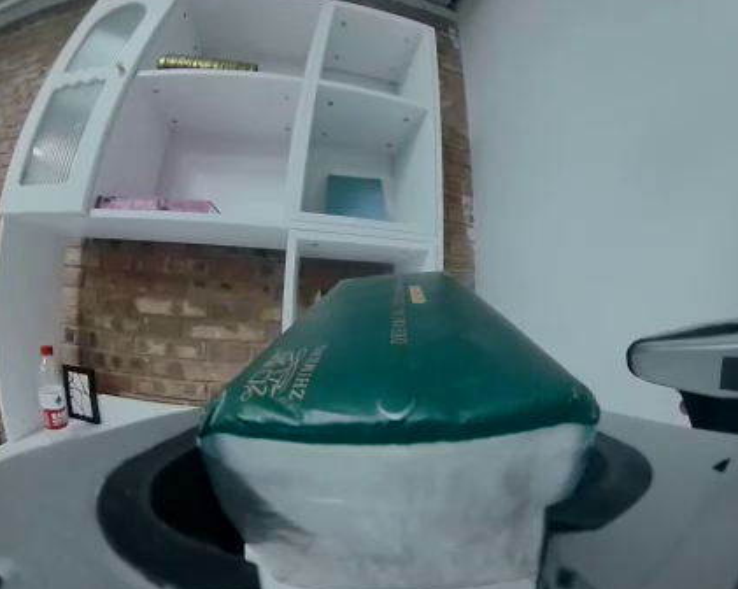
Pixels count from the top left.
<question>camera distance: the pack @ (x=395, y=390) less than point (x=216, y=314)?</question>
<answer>yes</answer>
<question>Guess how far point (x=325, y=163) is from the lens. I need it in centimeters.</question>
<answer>69.4 cm</answer>
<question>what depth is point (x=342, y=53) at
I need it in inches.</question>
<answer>24.7 in</answer>
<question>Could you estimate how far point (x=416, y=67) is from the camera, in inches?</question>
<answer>23.0 in</answer>
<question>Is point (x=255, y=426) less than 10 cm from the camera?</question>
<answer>yes</answer>
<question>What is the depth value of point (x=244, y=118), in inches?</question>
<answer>22.0 in</answer>
